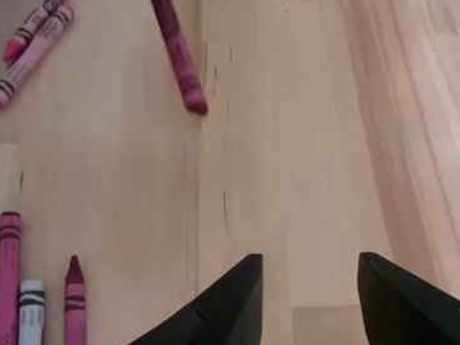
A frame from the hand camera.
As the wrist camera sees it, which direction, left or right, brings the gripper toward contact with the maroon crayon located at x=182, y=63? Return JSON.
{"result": "left"}

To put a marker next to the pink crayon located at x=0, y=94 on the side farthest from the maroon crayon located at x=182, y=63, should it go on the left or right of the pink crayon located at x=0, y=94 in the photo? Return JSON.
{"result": "left"}

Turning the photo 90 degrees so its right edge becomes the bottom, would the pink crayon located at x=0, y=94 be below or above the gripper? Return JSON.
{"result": "above"}

